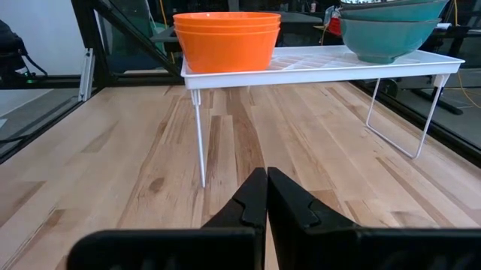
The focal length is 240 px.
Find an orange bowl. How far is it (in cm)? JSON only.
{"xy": [218, 52], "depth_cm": 25.7}
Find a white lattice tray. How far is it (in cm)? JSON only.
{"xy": [333, 70], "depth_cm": 27.3}
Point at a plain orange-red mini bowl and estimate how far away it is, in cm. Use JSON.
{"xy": [184, 27], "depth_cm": 25.1}
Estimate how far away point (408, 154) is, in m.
0.40
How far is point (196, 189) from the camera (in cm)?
32.6
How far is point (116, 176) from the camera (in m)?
0.35
